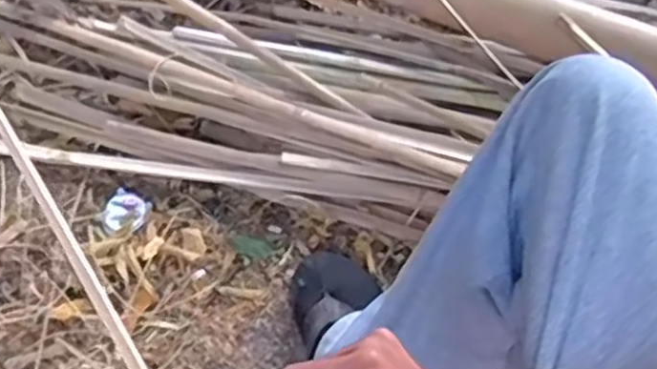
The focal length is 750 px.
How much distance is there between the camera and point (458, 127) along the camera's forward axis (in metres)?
0.91

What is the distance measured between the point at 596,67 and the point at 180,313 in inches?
20.01

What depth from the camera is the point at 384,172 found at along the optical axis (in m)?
0.89

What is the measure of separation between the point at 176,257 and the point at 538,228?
44.3 centimetres

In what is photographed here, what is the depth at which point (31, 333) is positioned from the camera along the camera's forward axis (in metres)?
0.79

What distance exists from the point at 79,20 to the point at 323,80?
1.047 ft

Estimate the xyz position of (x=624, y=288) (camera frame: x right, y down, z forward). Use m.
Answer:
(0.199, 0.070, 0.510)

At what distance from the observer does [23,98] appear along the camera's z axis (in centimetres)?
90.7

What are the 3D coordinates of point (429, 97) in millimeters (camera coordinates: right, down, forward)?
(129, -112, 961)

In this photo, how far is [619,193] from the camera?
52.8 cm

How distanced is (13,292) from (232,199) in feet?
0.87

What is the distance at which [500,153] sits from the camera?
0.59 meters

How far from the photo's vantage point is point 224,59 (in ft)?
3.05

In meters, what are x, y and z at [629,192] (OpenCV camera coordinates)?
(0.211, 0.005, 0.529)

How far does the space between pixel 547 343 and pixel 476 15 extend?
0.57 metres

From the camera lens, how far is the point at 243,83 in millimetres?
917

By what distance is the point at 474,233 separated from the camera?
58.9 cm
